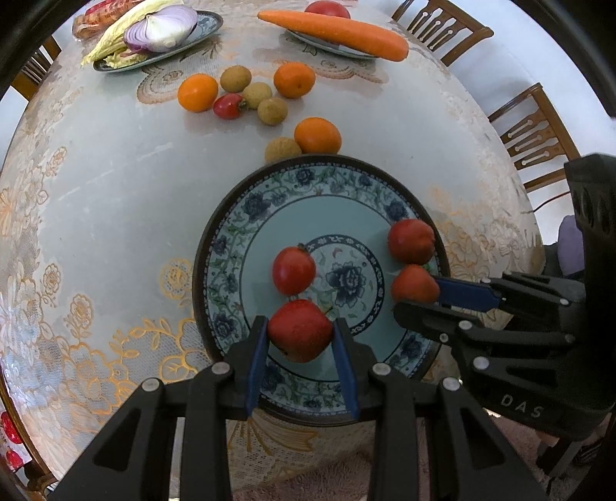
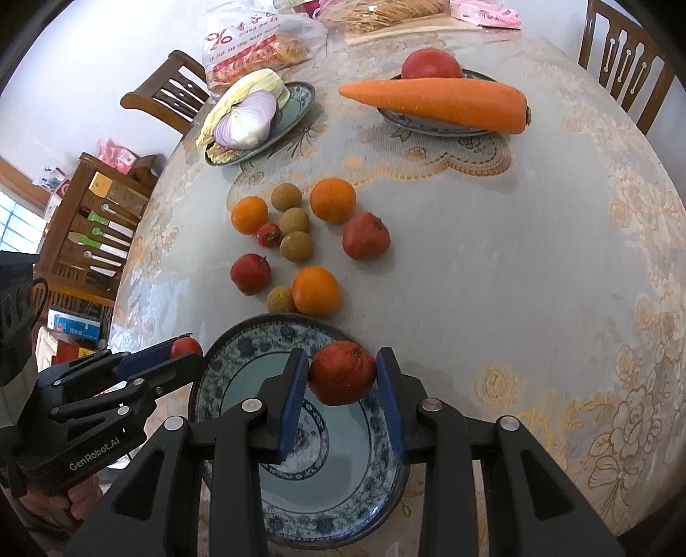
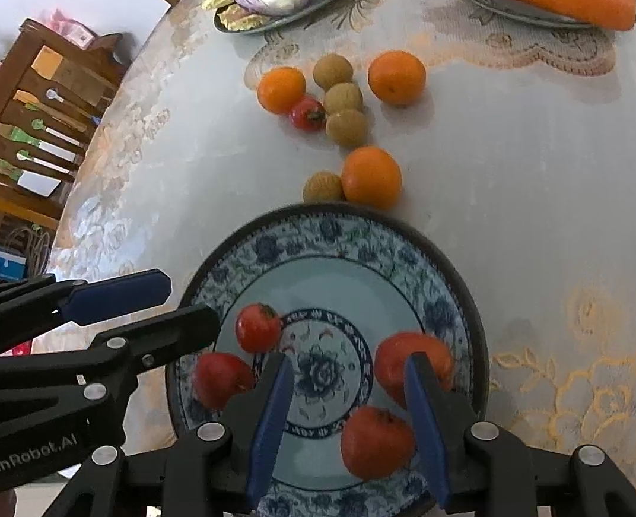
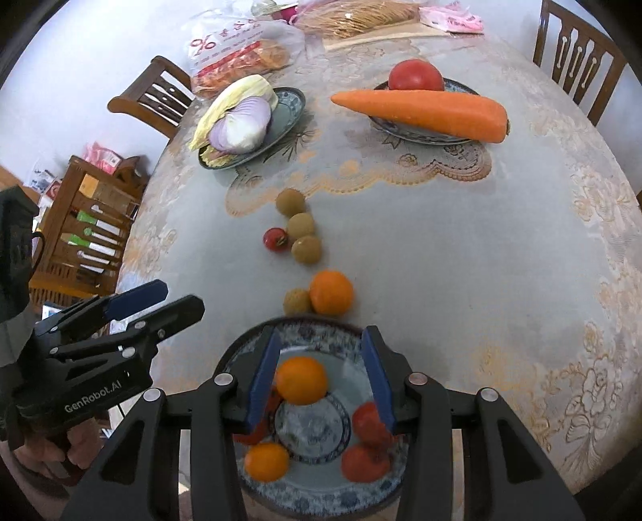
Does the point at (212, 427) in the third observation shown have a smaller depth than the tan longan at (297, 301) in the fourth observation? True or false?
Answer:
true
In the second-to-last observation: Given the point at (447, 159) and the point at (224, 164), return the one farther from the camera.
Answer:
the point at (224, 164)
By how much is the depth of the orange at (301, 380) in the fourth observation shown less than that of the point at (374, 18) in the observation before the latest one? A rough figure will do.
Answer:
109 mm
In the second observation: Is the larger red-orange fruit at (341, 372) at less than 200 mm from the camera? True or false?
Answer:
true
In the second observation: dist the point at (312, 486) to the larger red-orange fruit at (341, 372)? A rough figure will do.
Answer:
around 109 mm
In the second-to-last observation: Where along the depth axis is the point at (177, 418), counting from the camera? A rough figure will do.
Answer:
around 189 mm
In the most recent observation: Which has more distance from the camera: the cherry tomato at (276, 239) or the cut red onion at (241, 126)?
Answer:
the cut red onion
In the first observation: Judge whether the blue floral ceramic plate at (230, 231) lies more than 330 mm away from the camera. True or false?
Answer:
false
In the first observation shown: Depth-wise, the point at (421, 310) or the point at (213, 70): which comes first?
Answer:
the point at (421, 310)
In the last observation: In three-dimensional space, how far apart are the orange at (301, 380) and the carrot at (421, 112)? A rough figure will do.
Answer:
around 236 mm
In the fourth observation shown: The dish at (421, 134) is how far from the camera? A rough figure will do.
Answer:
around 213 mm
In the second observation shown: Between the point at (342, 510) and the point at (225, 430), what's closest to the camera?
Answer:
the point at (225, 430)
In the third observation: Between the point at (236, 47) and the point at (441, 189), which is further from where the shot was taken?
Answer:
the point at (236, 47)
